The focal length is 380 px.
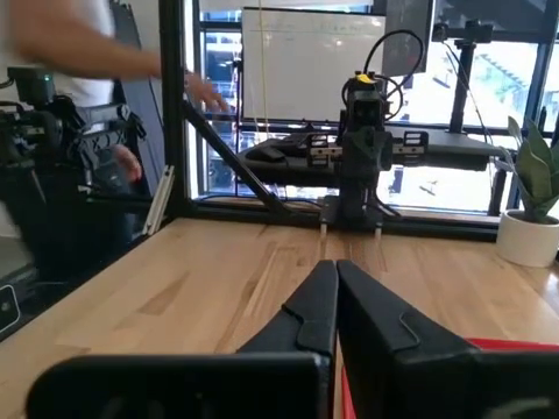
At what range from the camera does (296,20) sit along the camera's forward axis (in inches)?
121.06

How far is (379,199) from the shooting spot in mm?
766

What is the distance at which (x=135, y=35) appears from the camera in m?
2.770

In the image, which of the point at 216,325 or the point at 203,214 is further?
the point at 203,214

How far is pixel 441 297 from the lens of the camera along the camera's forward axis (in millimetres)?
507

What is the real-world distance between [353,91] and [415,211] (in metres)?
0.362

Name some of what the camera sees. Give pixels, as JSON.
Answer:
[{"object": "person", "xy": [98, 37]}]

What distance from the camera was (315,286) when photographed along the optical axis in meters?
0.085

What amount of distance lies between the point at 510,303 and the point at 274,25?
3.106 meters

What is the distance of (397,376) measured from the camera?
2.20 inches

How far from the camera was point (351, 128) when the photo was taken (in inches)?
23.38

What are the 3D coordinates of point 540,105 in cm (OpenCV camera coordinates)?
(228.9, -91.3, 317.0)

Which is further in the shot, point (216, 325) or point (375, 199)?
point (375, 199)

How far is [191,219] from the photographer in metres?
0.797

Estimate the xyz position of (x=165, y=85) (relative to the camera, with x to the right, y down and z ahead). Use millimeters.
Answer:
(-212, -233, 723)

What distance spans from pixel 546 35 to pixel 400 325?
4.070 m

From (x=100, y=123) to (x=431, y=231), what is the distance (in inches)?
30.72

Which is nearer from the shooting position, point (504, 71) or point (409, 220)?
point (409, 220)
